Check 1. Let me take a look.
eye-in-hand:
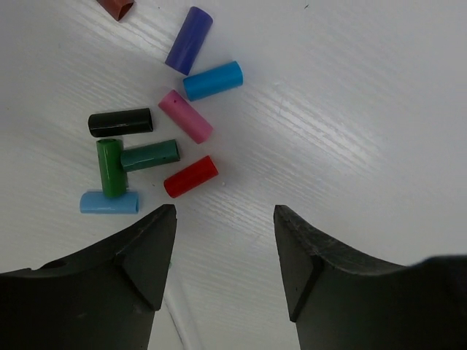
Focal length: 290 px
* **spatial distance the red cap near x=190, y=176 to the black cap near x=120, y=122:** 5 centimeters
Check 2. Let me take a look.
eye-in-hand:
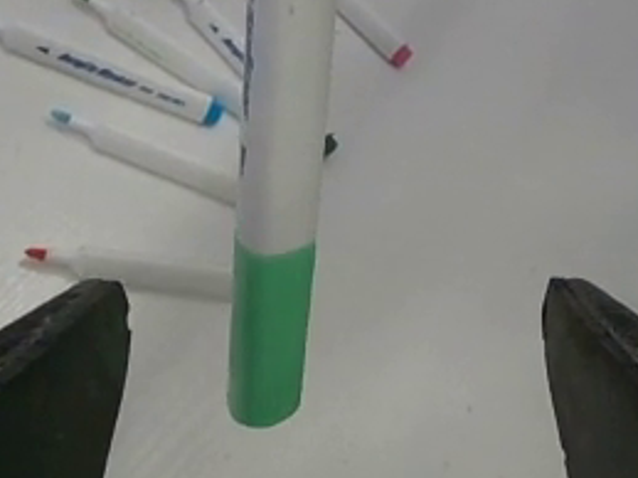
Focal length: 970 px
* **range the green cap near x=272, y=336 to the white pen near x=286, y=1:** 5 centimeters
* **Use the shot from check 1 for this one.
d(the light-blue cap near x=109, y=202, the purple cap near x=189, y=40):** 10 centimeters
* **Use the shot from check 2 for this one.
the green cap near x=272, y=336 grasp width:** 1 centimeter
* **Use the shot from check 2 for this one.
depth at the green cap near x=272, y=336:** 15 centimeters
